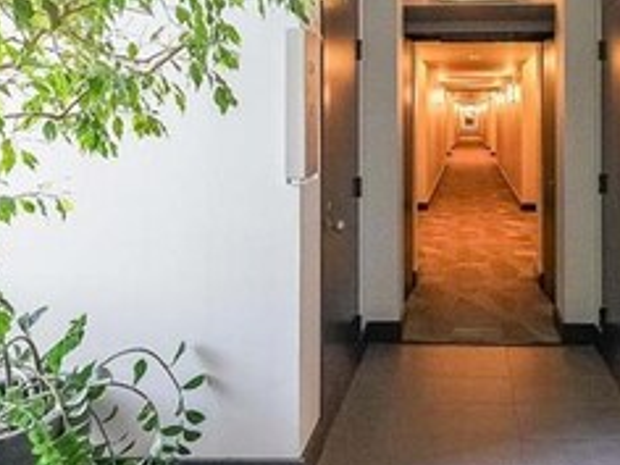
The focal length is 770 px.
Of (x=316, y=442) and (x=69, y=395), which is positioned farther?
(x=316, y=442)

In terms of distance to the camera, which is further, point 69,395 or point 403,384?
point 403,384

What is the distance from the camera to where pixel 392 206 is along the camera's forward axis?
196 inches

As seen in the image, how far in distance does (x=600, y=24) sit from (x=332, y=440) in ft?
9.39

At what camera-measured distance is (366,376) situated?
174 inches

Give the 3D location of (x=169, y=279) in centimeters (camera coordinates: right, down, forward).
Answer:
(-51, 16, 301)

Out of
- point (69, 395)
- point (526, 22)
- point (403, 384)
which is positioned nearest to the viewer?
point (69, 395)

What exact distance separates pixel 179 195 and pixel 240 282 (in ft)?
1.30

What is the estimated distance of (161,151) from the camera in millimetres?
2952

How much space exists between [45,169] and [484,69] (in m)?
12.2

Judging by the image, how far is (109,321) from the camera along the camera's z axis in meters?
3.05

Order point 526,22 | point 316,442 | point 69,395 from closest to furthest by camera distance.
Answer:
1. point 69,395
2. point 316,442
3. point 526,22

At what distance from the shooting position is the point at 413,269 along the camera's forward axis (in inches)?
247

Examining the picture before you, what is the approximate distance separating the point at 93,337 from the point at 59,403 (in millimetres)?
471

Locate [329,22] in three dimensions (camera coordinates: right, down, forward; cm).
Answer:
(10, -100, 355)

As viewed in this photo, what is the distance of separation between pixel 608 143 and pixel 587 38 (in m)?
0.79

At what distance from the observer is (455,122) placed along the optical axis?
71.2 ft

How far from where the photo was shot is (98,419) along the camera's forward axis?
3.02 metres

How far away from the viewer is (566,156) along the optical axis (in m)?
4.71

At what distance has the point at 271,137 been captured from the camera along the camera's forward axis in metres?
2.90

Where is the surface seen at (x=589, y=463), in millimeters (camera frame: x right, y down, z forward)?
(1170, 947, 3185)

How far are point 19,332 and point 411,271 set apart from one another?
11.7 ft

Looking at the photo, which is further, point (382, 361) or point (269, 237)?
point (382, 361)
